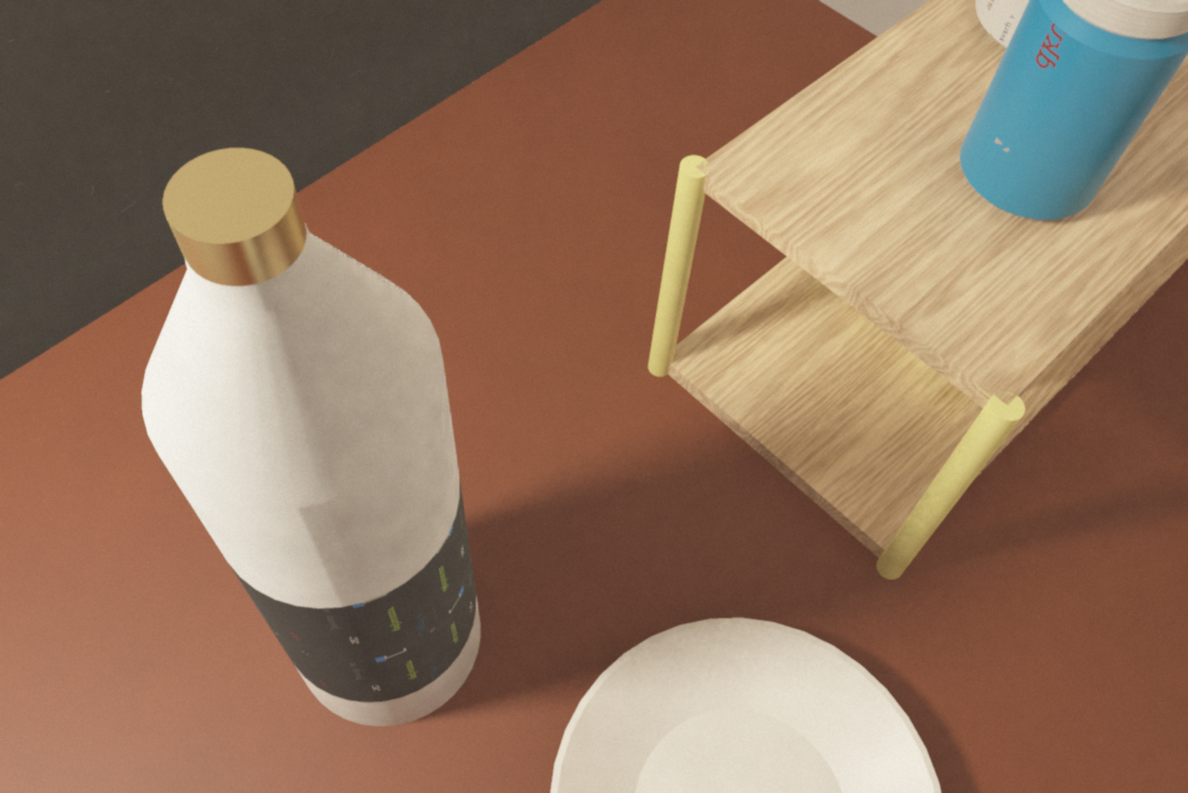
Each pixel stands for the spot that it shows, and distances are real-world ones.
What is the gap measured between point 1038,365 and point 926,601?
165 mm

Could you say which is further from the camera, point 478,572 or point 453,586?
point 478,572

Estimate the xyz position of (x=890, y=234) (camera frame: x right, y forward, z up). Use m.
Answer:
(0.126, 0.448, 0.069)

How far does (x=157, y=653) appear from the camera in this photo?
502 millimetres

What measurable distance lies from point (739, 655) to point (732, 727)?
0.109ft

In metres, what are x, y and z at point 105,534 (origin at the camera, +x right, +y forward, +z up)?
(-0.247, 0.532, -0.070)

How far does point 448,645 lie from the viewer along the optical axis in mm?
445

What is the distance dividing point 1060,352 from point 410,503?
0.872 ft

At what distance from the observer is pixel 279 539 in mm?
309

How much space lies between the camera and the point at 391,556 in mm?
341

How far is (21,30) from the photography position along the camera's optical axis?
53.5 centimetres

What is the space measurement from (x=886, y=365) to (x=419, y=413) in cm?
36.4

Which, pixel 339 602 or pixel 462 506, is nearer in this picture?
pixel 339 602

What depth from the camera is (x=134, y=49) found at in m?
0.590

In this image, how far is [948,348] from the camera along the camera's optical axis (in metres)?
0.418

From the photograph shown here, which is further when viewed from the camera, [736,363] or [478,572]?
[736,363]

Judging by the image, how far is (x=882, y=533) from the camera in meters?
0.540
